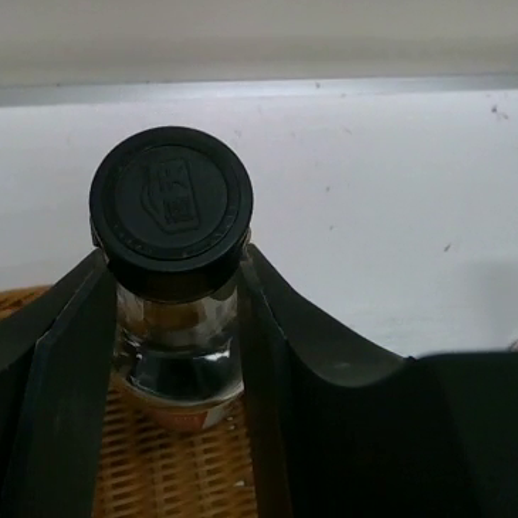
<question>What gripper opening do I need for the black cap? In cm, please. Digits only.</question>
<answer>3.4</answer>
